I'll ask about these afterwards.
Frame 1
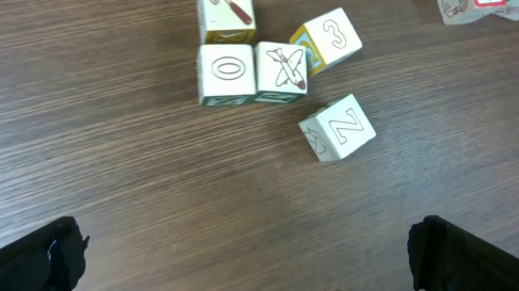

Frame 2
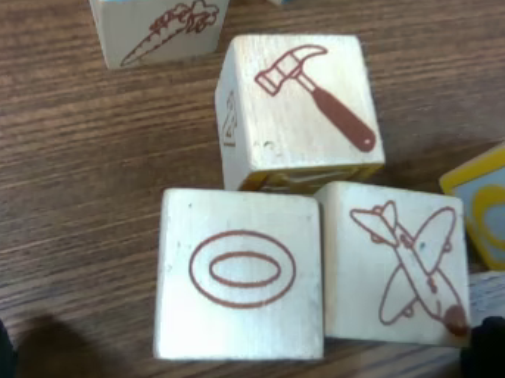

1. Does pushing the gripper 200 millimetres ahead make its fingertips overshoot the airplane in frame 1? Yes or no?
Yes.
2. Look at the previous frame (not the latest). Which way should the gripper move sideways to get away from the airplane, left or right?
Left.
